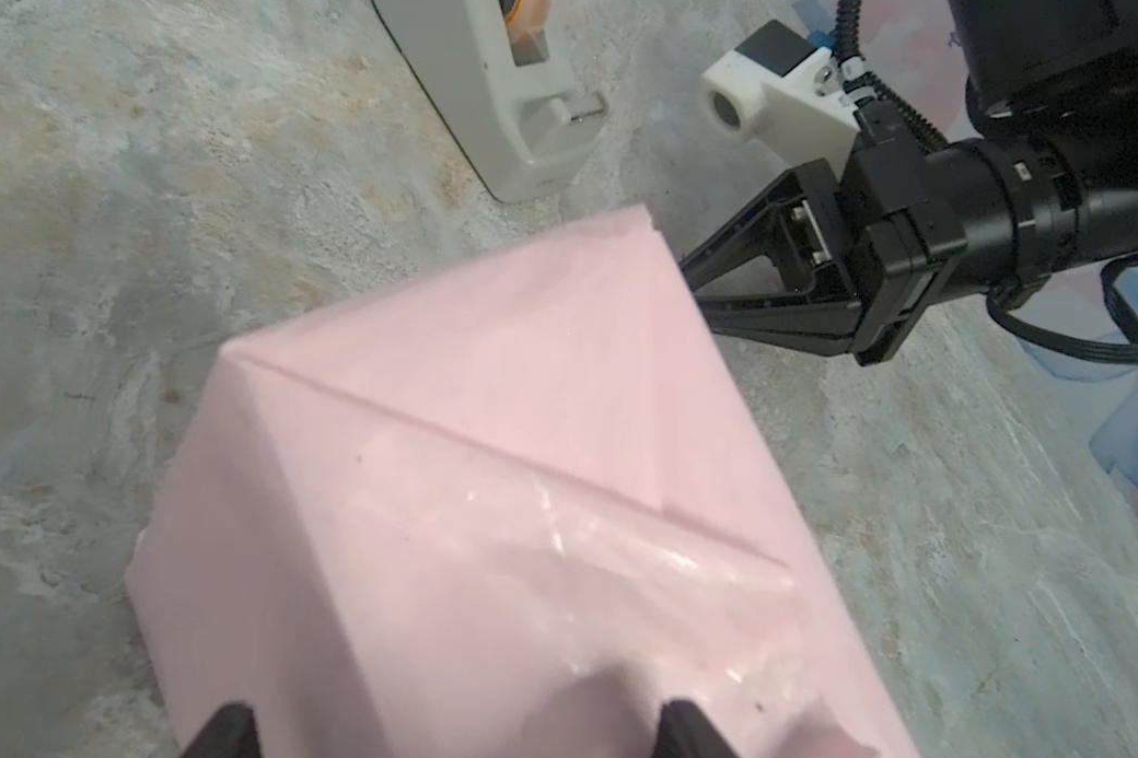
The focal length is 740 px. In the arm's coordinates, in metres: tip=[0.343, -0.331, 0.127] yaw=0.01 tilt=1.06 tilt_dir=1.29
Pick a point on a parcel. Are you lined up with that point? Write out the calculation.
Parcel: pixel (511, 555)
Where the gripper would land if it went straight down: (466, 727)
Error right in the picture: about -0.001 m
Error up in the picture: about 0.017 m
Picture right, in the arm's axes = (cos(yaw), sin(yaw)) = (cos(0.01), sin(0.01)) = (1.000, 0.010)
Picture up, in the arm's axes = (-sin(yaw), cos(yaw)) = (-0.010, 1.000)
Move = error right * picture right + error up * picture up = -0.001 * (1.000, 0.010) + 0.017 * (-0.010, 1.000) = (-0.001, 0.017) m
Target = tip + move = (0.343, -0.331) + (-0.001, 0.017) = (0.342, -0.314) m
Distance to move = sqrt((-0.001)^2 + 0.017^2) = 0.017 m
Lined up (within 0.02 m)? 0.017 < 0.02, so yes
